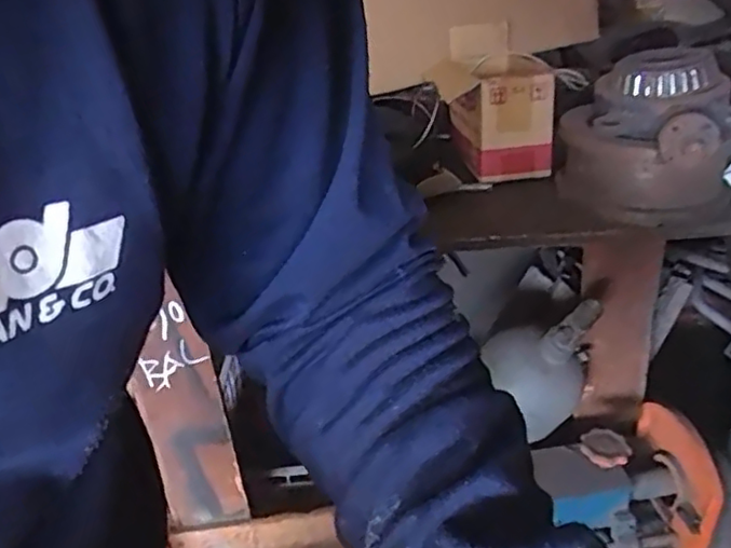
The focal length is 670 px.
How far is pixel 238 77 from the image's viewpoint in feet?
0.665

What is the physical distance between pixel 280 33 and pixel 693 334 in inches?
49.76

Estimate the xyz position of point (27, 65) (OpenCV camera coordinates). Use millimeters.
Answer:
(-77, -48, 154)

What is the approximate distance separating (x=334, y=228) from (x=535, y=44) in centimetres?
89.3

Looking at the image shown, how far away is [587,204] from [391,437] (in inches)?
27.50

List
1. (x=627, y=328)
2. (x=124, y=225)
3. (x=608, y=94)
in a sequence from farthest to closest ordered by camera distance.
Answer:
(x=627, y=328) → (x=608, y=94) → (x=124, y=225)

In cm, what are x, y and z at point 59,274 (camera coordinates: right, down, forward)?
(-7.9, 0.0, 17.3)

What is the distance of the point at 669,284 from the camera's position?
1.108m

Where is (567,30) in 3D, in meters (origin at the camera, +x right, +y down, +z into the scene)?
(0.309, -0.372, 1.012)

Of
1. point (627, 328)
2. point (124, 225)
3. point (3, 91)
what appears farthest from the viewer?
point (627, 328)

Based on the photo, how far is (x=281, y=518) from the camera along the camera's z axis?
1.111m

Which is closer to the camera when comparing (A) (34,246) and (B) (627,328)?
(A) (34,246)

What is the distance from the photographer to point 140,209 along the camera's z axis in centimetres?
18.4

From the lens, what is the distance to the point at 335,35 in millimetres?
238

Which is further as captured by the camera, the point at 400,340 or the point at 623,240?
the point at 623,240

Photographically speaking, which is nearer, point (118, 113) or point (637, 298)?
point (118, 113)

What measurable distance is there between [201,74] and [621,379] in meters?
0.971

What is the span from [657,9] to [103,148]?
1523 millimetres

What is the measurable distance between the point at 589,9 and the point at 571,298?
1.488 feet

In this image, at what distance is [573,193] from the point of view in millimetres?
892

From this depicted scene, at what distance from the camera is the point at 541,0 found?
1009 mm

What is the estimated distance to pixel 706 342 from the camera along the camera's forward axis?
122.7 centimetres

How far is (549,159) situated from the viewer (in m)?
0.945
